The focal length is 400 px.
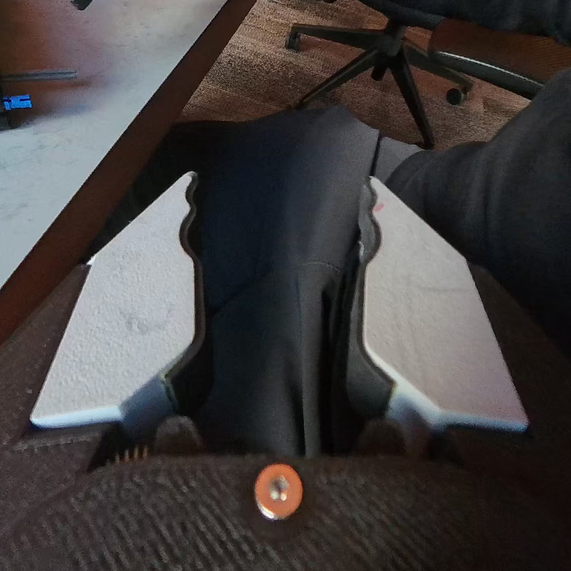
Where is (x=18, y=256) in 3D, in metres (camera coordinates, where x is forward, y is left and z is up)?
(0.130, 0.088, 0.011)

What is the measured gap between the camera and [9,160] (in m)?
0.14

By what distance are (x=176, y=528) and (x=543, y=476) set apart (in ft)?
0.16

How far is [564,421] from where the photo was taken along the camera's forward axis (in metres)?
0.07

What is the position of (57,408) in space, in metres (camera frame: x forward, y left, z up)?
(0.067, 0.036, -0.018)

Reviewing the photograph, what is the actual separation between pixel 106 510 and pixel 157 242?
59 mm

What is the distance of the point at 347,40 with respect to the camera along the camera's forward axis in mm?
1142

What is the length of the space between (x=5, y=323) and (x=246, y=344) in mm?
127

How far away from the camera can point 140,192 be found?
0.897 ft

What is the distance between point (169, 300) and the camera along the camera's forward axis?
84mm

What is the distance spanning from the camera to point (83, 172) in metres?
0.15

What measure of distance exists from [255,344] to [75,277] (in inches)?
6.05

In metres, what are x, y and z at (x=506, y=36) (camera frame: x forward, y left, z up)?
(0.326, -0.201, 0.228)

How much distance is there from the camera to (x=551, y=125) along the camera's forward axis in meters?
0.16

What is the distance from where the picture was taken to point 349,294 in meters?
0.24

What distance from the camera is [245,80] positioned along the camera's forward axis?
117.2cm

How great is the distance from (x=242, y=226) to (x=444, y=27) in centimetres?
26.7
